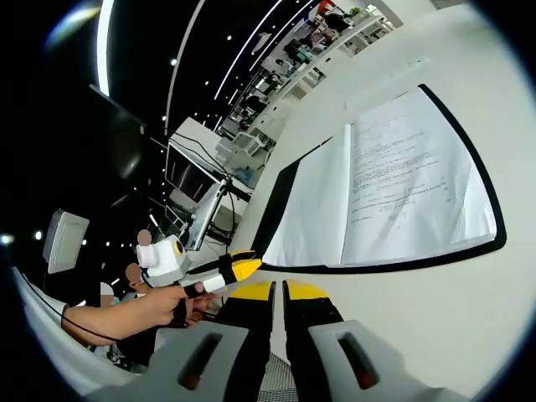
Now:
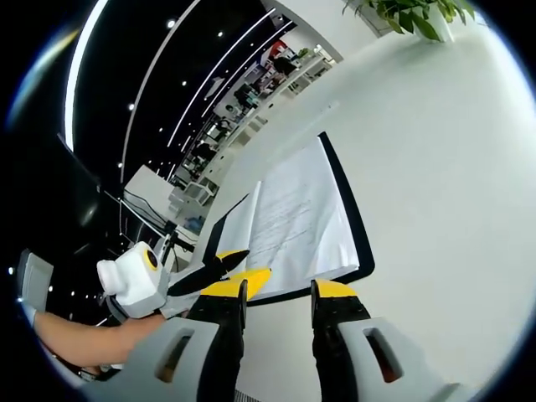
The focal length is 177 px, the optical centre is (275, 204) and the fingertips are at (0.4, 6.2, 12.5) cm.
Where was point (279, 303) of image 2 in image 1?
[404, 273]
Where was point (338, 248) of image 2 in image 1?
[483, 212]
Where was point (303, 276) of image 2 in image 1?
[448, 241]
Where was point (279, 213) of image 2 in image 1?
[393, 161]
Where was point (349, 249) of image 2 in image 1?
[491, 215]
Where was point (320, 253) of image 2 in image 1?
[466, 215]
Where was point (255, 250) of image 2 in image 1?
[365, 202]
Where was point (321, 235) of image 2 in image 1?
[463, 194]
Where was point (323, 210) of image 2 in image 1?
[457, 166]
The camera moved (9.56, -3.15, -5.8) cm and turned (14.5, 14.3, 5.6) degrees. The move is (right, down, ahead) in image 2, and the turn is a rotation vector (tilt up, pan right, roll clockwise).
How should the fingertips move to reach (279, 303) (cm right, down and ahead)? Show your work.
In image 1: (404, 273)
Lens distortion: too large to triangulate
Depth ≈ 19.7 cm
Right of the camera ≈ 0.5 cm
Down from the camera ≈ 12.3 cm
From the fingertips = (right, down, depth) - fingertips = (0.5, 12.3, 19.7) - (0.4, 6.2, 12.5) = (0.1, 6.1, 7.2) cm
Between the fingers? no
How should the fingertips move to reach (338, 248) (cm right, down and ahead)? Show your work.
In image 1: (483, 212)
Lens distortion: too large to triangulate
Depth ≈ 16.5 cm
Right of the camera ≈ 6.3 cm
Down from the camera ≈ 4.3 cm
From the fingertips = (right, down, depth) - fingertips = (6.3, 4.3, 16.5) - (0.4, 6.2, 12.5) = (5.9, -1.9, 4.0) cm
Between the fingers? no
